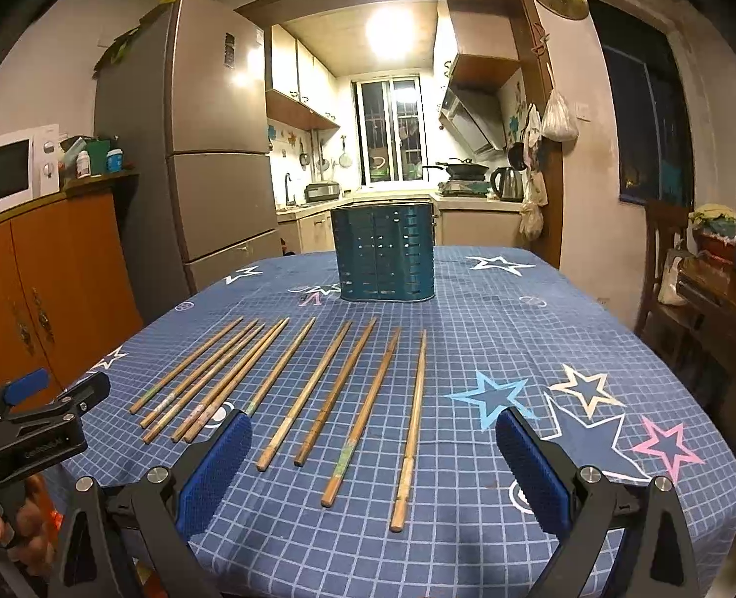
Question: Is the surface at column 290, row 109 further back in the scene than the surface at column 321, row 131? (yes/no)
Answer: no

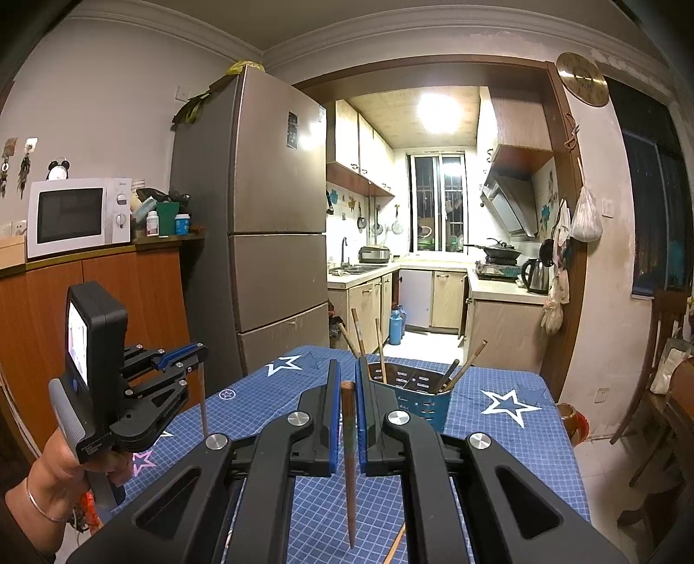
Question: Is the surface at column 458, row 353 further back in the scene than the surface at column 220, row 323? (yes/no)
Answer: yes

